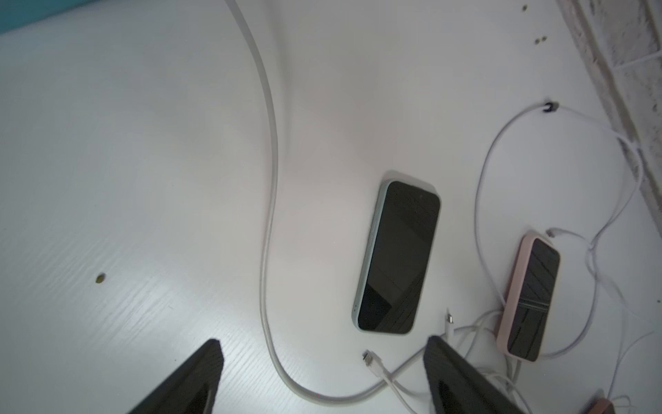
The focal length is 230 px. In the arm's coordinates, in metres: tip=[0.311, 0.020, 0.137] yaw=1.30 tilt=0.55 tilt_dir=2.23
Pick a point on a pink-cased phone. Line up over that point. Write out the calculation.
Pink-cased phone: at (530, 297)
Where the gripper would land: (278, 266)
Error right in the image ≈ 0.327 m
Error up in the image ≈ -0.062 m
Image right, in the arm's axes = (cos(yaw), sin(yaw)) = (cos(1.30), sin(1.30)) = (0.267, 0.964)
Image up, in the arm's axes = (-sin(yaw), cos(yaw)) = (-0.964, 0.267)
Move = error right × image right + error up × image up = 0.327 × (0.267, 0.964) + (-0.062) × (-0.964, 0.267) = (0.147, 0.299) m
New position = tip + move = (0.311, 0.020) + (0.147, 0.299) = (0.458, 0.319) m
Length of the move = √(0.147² + 0.299²) = 0.333 m
Lined up already (within 0.02 m)? 0.333 ≥ 0.02, so no
